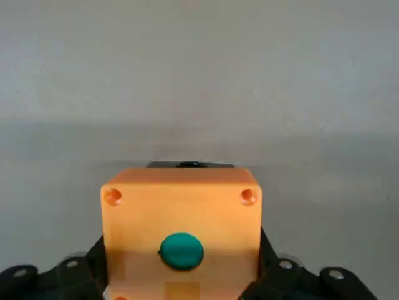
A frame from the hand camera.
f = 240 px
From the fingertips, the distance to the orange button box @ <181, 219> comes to 4.4 cm.
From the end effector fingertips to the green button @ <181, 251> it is 3.8 cm.
